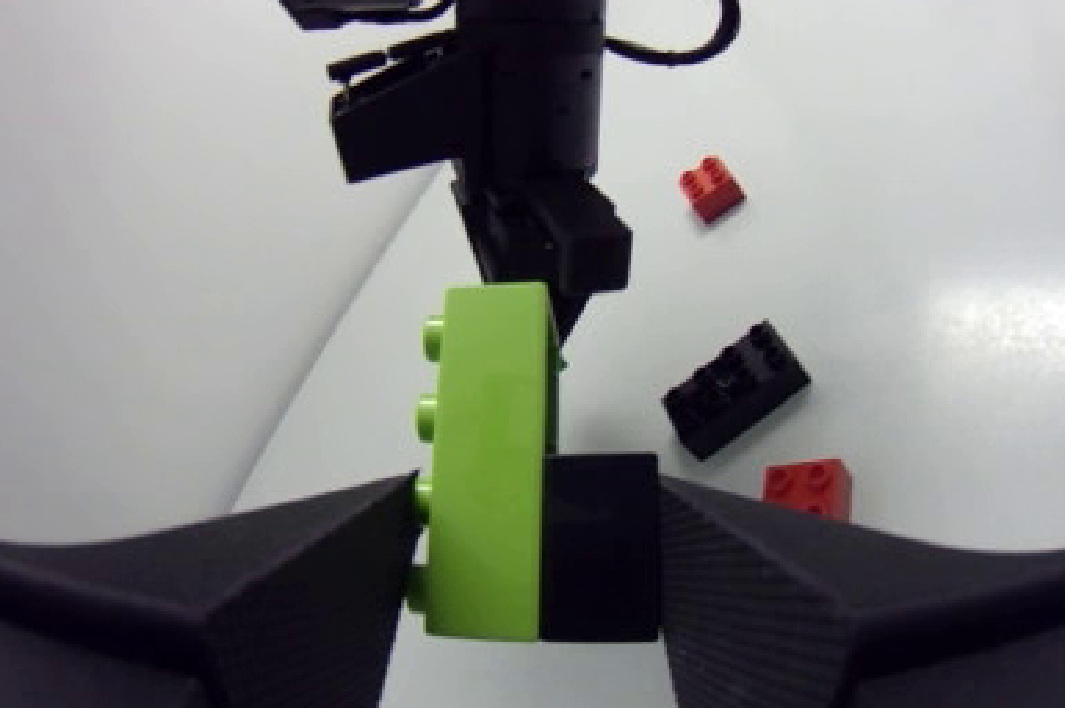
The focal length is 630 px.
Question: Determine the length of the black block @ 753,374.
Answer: About 59 mm

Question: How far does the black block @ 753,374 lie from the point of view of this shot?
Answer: About 257 mm

